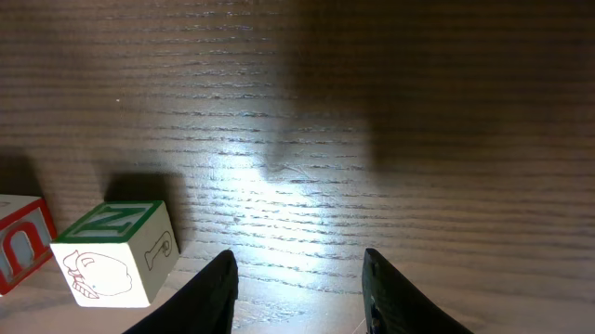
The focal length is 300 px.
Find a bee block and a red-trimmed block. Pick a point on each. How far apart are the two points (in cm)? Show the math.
Bee block: pixel (116, 254), depth ≈ 10.4 cm
Red-trimmed block: pixel (28, 230), depth ≈ 12.3 cm
Difference in the image plane ≈ 4.9 cm
Depth difference = 12.3 − 10.4 = 1.9 cm
Total distance = √(difference in the image plane² + depth difference²) = √(4.9² + 1.9²) = 5.3 cm
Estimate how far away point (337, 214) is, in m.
0.12
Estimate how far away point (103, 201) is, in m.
0.13
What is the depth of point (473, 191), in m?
0.11
